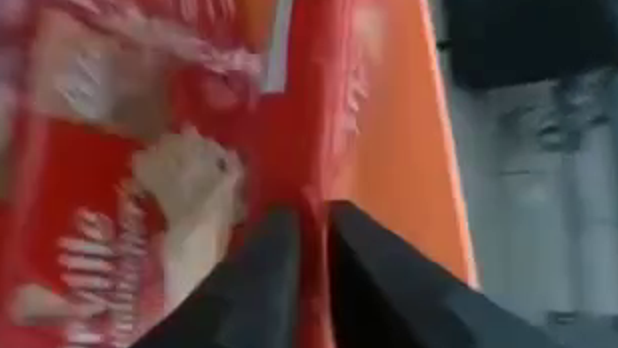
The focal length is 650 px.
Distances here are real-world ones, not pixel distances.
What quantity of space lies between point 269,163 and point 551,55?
219.5 centimetres

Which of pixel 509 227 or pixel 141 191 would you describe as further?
pixel 509 227

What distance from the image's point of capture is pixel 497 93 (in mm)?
2692

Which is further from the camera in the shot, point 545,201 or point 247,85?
point 545,201

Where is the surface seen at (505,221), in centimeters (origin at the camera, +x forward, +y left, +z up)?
(264.0, -76.4, -17.8)

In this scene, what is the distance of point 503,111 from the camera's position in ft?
8.963

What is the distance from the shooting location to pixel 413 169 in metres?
0.245

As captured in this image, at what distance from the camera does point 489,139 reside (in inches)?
102.40

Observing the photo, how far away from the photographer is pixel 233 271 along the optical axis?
0.078 m

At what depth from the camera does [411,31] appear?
235 millimetres

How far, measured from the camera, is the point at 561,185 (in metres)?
2.869

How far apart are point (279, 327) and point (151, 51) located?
150mm

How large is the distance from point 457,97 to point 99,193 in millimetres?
2303

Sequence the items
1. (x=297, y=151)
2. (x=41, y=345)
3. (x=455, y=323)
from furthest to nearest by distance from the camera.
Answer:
(x=41, y=345)
(x=297, y=151)
(x=455, y=323)

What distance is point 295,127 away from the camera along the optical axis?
4.19 inches

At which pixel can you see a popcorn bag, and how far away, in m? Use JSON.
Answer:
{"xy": [325, 31], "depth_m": 0.106}

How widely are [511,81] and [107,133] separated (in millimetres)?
2186

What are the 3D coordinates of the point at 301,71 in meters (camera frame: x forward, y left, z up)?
(0.107, 0.002, 0.017)
